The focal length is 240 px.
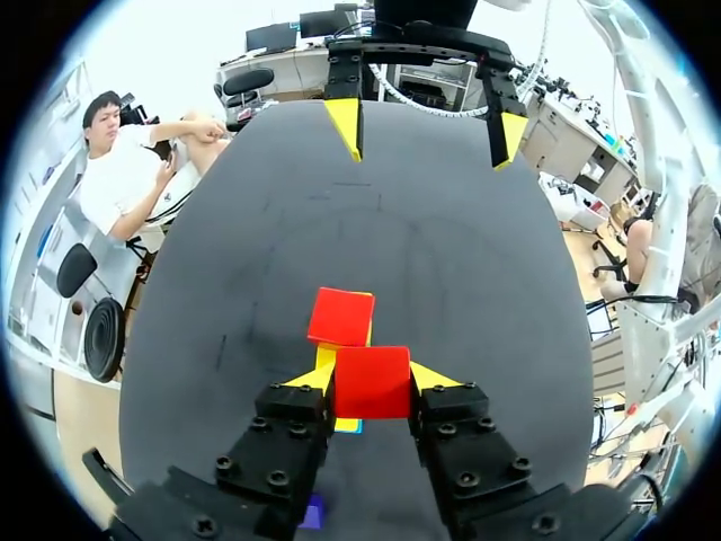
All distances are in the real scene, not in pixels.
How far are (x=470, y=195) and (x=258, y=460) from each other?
0.40 meters

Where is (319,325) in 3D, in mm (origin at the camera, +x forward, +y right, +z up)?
(122, -27, -26)

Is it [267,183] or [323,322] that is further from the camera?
[267,183]

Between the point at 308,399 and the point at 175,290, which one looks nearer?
the point at 308,399

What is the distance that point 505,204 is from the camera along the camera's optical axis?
13.55 inches

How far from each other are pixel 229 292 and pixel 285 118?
445mm

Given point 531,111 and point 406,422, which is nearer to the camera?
point 406,422

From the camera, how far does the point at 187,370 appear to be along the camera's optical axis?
7.77 inches

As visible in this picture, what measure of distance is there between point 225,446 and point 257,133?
569 mm

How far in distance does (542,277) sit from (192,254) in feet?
1.67

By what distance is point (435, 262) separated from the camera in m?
0.28

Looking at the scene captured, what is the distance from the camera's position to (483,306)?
0.26 meters

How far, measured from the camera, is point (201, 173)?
718 millimetres

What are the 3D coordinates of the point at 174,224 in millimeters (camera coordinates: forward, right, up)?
(291, -334, 86)

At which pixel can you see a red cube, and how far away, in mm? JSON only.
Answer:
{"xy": [372, 383], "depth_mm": 91}

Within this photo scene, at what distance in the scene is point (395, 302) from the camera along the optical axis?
0.837 ft

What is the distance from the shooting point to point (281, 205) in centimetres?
31.3

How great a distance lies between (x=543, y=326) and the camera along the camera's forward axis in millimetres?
247
